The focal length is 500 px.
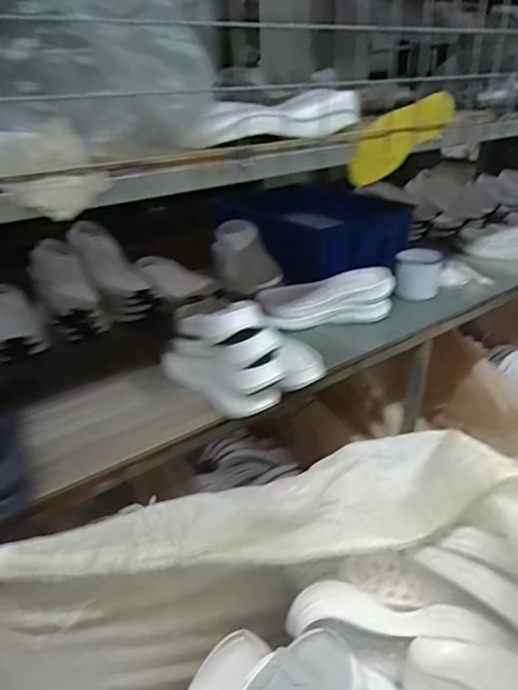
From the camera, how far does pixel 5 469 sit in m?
0.610

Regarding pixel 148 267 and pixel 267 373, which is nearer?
pixel 267 373

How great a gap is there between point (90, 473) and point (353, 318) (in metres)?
0.635

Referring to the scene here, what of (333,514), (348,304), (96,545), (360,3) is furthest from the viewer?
(348,304)

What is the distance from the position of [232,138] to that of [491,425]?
1.334 meters

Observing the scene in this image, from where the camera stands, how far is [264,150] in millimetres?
667

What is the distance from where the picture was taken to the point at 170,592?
486 millimetres

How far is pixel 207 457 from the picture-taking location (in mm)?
1495

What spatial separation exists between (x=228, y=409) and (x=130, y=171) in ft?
1.295

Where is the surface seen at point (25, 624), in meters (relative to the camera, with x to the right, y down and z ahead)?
(-0.166, 0.199, 0.355)

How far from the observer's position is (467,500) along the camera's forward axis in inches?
20.77

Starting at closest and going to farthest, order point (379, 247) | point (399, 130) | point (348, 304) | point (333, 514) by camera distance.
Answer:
point (333, 514) < point (399, 130) < point (348, 304) < point (379, 247)

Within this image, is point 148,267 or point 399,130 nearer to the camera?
point 399,130

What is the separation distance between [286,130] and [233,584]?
588mm

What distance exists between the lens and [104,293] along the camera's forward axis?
40.94 inches

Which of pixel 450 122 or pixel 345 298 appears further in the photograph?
pixel 345 298

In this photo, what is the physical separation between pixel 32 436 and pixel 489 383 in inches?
53.56

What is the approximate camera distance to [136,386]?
2.936 feet

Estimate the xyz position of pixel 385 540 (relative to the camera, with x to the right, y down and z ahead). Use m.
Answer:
(0.142, 0.219, 0.559)

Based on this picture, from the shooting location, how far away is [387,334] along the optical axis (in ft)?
3.700

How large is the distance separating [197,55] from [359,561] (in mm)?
643

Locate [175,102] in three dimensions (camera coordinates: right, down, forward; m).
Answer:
(-0.096, -0.277, 0.570)

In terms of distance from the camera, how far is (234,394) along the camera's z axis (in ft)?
2.549
